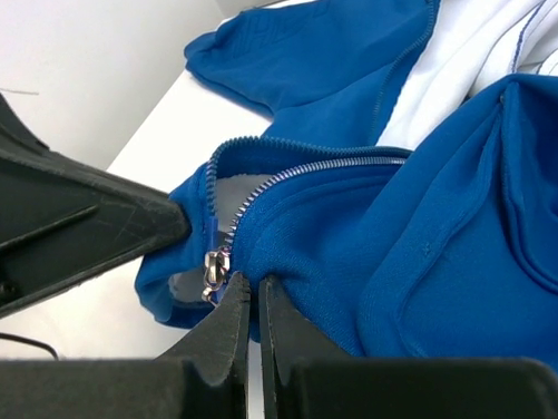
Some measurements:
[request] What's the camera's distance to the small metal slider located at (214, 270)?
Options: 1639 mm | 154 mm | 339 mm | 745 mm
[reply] 154 mm
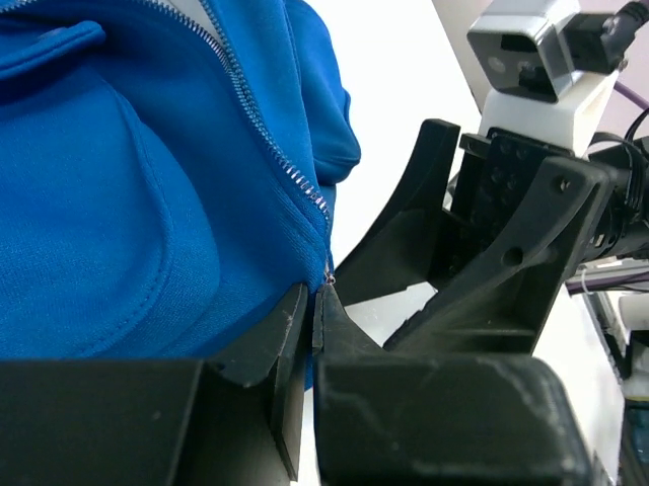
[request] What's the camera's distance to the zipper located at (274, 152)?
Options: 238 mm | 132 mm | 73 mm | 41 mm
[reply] 132 mm
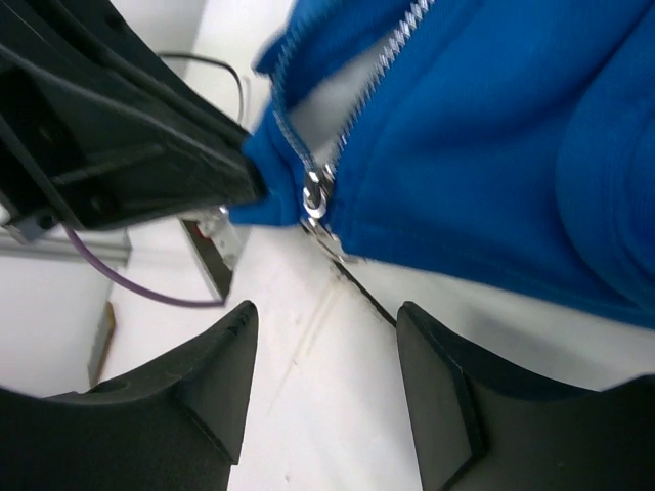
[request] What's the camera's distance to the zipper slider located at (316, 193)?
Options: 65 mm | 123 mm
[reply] 123 mm
